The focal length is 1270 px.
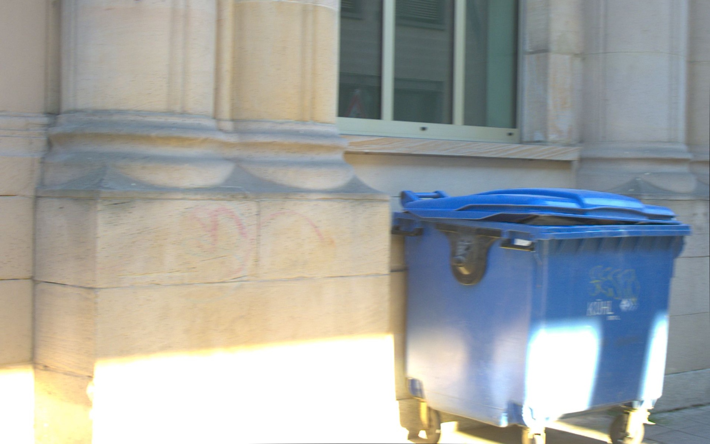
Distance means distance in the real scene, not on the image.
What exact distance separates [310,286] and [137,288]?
0.89 m

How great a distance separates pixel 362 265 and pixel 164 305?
108 centimetres

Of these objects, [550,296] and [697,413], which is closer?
[550,296]

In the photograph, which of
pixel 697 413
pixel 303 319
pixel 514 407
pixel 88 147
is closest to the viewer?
pixel 88 147

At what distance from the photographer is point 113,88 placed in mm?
5215

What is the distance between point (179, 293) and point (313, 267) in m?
0.72

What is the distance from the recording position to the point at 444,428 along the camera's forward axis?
652cm

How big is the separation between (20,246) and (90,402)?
726 mm

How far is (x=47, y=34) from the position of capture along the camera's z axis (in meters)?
5.40

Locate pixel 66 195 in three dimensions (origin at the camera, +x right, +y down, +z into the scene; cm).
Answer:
(-117, -9, 519)

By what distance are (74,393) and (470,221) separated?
7.03 ft

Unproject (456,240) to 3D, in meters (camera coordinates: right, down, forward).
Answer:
(0.51, 0.11, 6.22)

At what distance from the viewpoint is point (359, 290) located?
5850mm

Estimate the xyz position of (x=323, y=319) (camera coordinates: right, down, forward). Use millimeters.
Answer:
(-131, 455, 5685)

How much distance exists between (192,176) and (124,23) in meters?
0.68

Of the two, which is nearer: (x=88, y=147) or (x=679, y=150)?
(x=88, y=147)

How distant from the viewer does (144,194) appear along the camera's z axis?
5131 millimetres

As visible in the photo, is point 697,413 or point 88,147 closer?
point 88,147

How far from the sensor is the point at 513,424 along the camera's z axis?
6.08m

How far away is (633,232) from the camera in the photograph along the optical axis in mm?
6231

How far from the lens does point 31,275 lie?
17.3ft

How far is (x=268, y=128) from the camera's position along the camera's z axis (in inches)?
224

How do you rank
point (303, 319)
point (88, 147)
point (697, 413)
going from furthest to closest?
point (697, 413)
point (303, 319)
point (88, 147)
